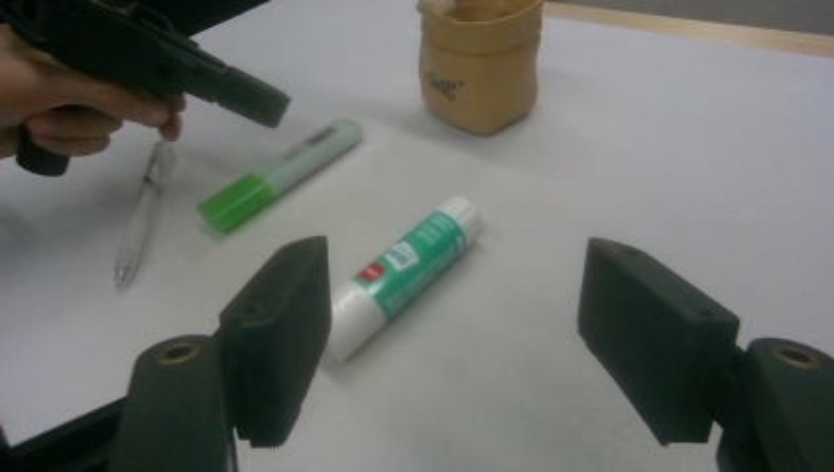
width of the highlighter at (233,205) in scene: 2.1 cm
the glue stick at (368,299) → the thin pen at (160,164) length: 22.0 cm
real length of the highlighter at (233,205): 11.8 cm
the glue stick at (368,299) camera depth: 18.2 cm
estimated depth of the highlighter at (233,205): 25.5 cm
